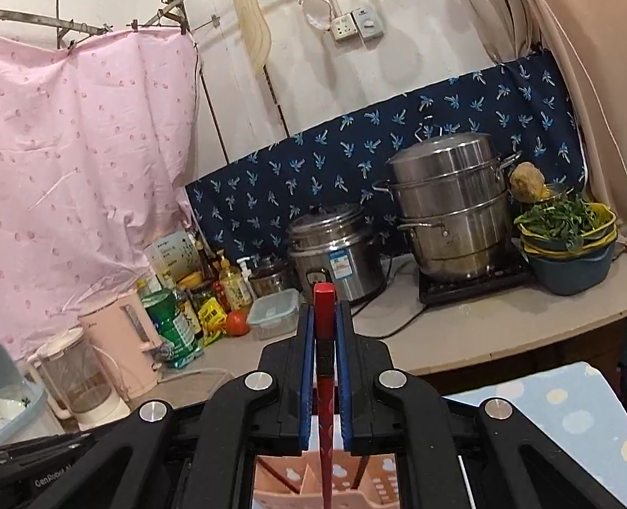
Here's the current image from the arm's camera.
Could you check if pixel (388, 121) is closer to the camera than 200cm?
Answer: yes
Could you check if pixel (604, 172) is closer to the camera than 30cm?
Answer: no
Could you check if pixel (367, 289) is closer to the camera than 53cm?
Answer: no
